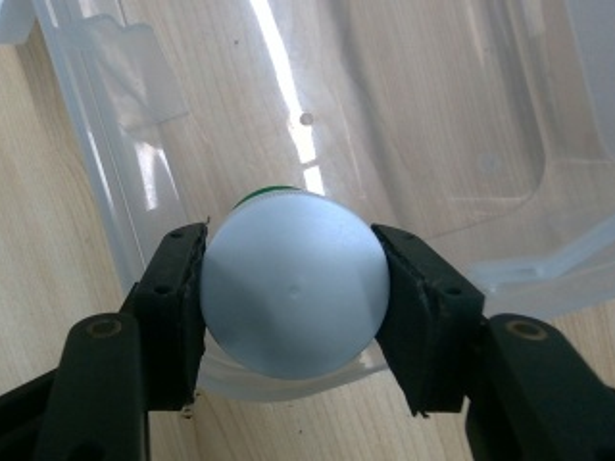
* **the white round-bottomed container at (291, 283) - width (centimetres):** 4
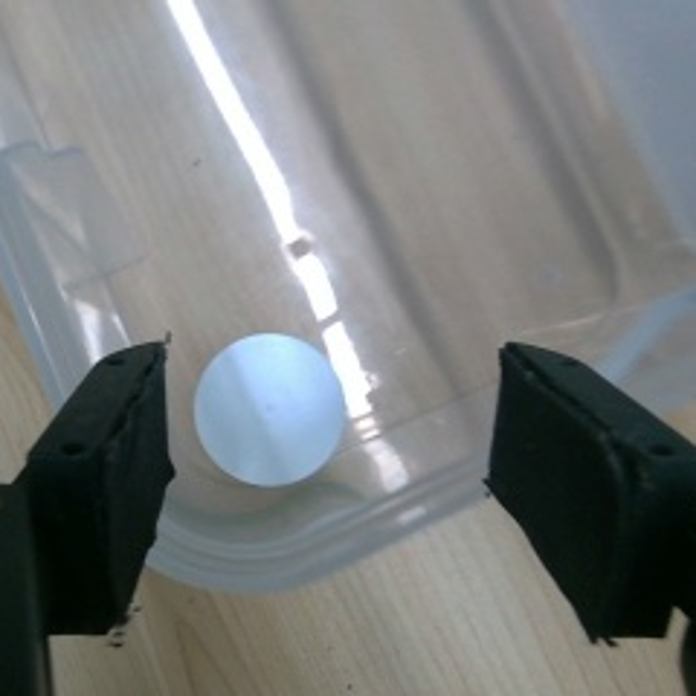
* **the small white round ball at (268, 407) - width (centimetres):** 4
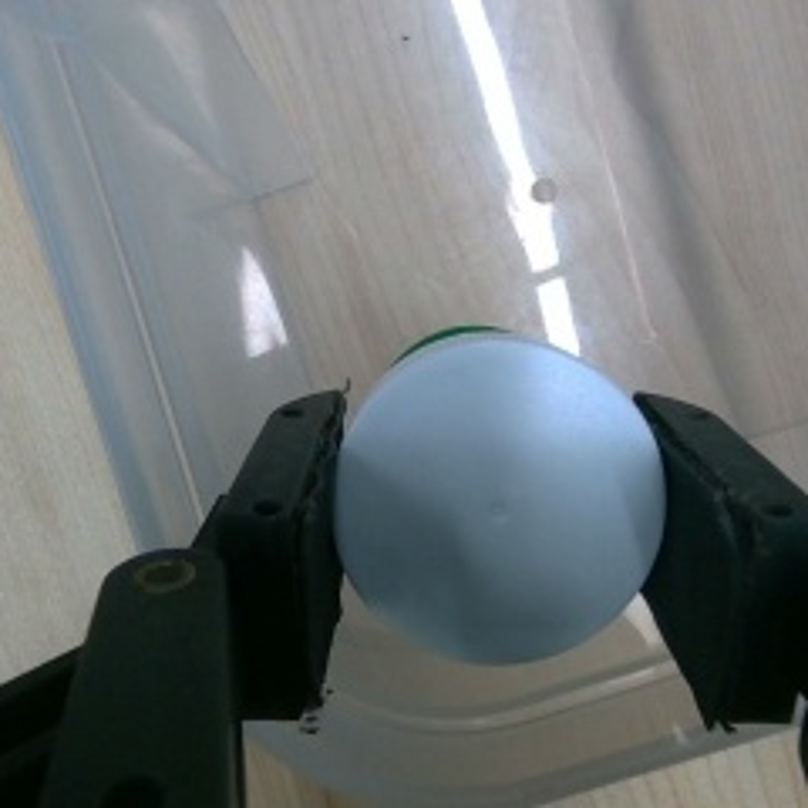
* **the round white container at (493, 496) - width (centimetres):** 4
